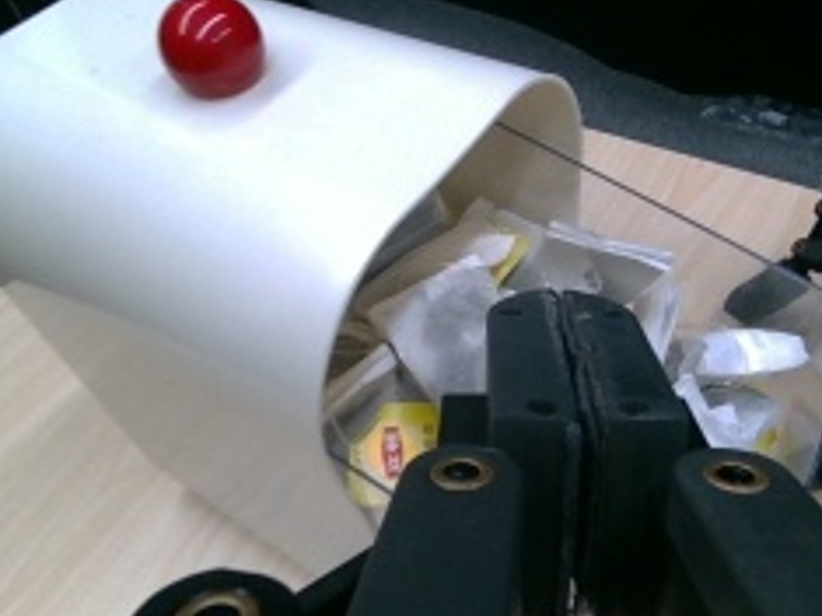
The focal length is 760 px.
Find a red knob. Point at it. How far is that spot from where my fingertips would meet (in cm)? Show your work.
Where the fingertips would meet: at (554, 369), depth ≈ 11.4 cm
Red knob: at (208, 26), depth ≈ 18.5 cm
Ahead = object depth − fingertip depth = 18.5 − 11.4 = 7.1 cm
Right of the fingertips ≈ -7.9 cm
Down from the fingertips ≈ -7.9 cm
Total distance = √(ahead² + right² + down²) = √(7.1² + (-7.9)² + (-7.9)²) = 13.2 cm
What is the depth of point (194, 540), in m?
0.350
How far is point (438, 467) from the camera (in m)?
0.074
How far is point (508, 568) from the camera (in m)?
0.061
